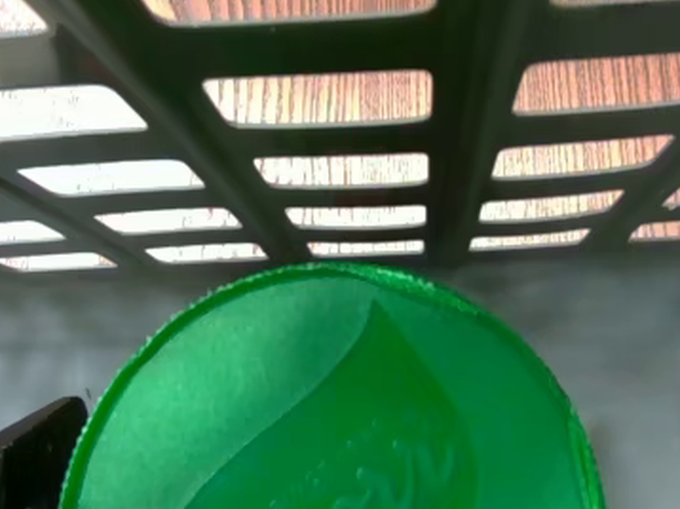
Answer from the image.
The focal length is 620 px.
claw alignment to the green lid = 0.7 centimetres left; 1.7 centimetres up.
